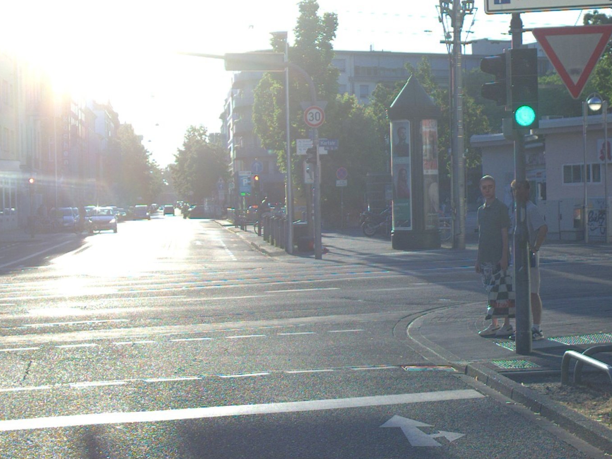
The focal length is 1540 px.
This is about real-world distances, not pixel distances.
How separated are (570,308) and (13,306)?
843 cm

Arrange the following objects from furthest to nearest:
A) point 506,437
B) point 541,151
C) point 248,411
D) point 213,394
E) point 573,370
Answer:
point 541,151
point 573,370
point 213,394
point 248,411
point 506,437

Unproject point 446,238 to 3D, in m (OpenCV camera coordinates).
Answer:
(4.34, 0.28, 47.76)

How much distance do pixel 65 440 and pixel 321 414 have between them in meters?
2.16

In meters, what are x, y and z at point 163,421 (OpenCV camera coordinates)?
(-1.03, 1.38, 11.15)

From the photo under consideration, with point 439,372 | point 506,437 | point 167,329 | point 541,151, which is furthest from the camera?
point 541,151

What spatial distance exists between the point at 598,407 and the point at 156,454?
364 centimetres

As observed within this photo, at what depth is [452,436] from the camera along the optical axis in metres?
10.4

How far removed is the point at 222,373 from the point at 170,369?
69cm

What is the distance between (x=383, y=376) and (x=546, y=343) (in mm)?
2816

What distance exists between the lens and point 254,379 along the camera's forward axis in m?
14.0

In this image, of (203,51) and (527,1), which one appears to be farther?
(203,51)

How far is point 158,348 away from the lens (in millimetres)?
16849

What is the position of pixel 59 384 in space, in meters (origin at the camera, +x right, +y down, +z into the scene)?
(-2.18, 1.36, 13.67)

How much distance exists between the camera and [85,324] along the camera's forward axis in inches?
792

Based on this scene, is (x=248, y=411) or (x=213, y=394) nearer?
(x=248, y=411)

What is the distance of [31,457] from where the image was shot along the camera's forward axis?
373 inches

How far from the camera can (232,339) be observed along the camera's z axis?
18.0 m

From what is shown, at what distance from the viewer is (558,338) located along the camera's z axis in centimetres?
1687

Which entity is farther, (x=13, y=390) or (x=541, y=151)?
(x=541, y=151)

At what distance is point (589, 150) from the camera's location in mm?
50750

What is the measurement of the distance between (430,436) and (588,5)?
21.0 ft

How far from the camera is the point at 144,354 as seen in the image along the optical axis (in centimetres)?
1640
